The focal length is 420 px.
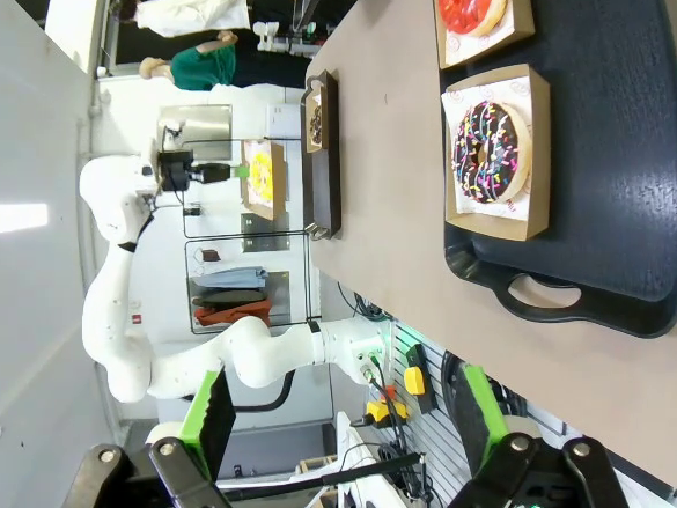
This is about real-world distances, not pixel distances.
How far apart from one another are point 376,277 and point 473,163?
0.398 metres

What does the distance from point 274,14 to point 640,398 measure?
2.614 metres

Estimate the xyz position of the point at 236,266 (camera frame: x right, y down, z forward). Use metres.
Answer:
(-1.097, 0.136, 4.435)

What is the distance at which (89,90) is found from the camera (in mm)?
3767

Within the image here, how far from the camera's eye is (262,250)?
4510 millimetres

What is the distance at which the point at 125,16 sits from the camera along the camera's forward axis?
2062 millimetres

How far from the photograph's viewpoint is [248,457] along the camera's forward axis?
14.662 feet

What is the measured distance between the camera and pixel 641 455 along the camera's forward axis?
0.225 meters

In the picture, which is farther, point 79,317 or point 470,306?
point 79,317

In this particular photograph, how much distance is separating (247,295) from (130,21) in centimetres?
304.1

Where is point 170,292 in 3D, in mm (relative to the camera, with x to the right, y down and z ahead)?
(-1793, 404, 4239)

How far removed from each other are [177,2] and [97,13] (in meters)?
2.354

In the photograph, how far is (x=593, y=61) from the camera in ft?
0.831

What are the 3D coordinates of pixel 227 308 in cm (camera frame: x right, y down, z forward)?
(-120.2, 58.7, 441.5)

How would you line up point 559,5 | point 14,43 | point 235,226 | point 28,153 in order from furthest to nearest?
point 235,226
point 28,153
point 14,43
point 559,5

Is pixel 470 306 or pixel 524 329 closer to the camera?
pixel 524 329

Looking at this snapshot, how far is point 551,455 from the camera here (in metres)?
0.091

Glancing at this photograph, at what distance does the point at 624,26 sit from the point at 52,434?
3625 millimetres

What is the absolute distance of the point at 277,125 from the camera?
447.7cm

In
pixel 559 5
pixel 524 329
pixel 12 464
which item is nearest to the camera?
pixel 559 5

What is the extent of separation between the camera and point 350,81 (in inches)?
31.24

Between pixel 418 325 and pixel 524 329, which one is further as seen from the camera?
pixel 418 325

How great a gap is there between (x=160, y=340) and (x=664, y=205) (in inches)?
183.02
